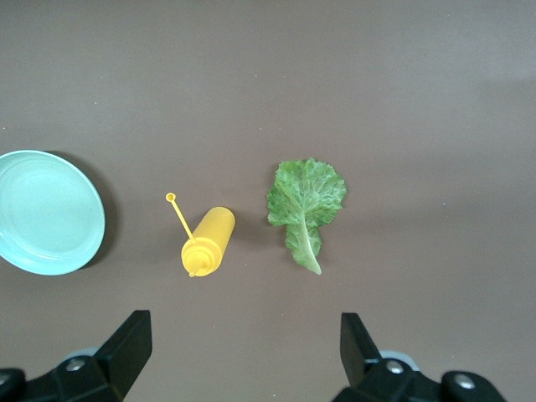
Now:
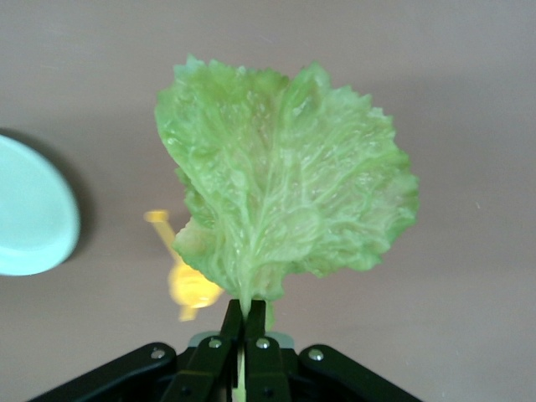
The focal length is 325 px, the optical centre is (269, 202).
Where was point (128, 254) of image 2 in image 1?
[143, 258]
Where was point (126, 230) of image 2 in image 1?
[142, 236]
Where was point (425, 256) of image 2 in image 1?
[404, 254]
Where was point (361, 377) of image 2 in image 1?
on the gripper
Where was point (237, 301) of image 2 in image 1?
on the gripper
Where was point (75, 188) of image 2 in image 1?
[103, 199]
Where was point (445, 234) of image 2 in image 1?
[419, 232]
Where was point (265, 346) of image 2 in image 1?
on the gripper
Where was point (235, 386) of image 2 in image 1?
moved
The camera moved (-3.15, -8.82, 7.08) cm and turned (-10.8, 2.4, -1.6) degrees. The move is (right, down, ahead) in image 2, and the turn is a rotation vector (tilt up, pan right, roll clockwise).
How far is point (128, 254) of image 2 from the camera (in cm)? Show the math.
Same point in image 1: (143, 258)
Lens distortion: small
Without the rotation = (143, 258) rotated by (10.8, -2.4, 1.6) degrees = (128, 193)
Disparity in y = 193 − 254 = -61 px
Pixels from centre = 193 − 202 = -9 px
Depth = (focal length × move down − pixels from centre × move ahead) / disparity = (325 × (-8.82) − (-9) × 7.08) / (-61) = (-2866.5 − (-63.72)) / (-61) = -2802.78 / (-61) = 45.9 cm
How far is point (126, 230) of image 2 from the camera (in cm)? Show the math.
Same point in image 1: (142, 236)
Lens distortion: small
Without the rotation = (142, 236) rotated by (10.8, -2.4, 1.6) degrees = (126, 171)
Disparity in y = 171 − 230 = -59 px
Pixels from centre = 171 − 202 = -31 px
Depth = (focal length × move down − pixels from centre × move ahead) / disparity = (325 × (-8.82) − (-31) × 7.08) / (-59) = (-2866.5 − (-219.48)) / (-59) = -2647.02 / (-59) = 44.9 cm
